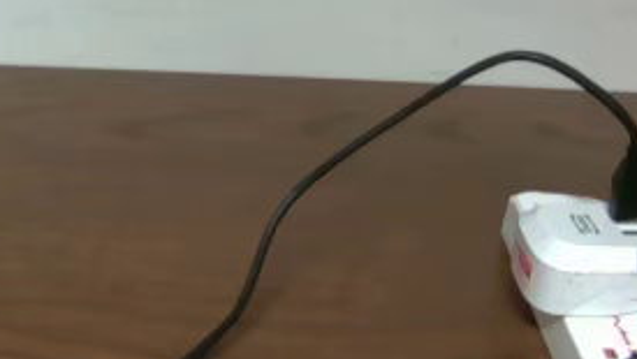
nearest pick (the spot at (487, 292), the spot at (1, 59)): spot at (487, 292)
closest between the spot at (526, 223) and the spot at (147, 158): spot at (526, 223)
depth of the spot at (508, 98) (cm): 60.9
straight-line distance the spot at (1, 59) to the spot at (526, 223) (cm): 45.5
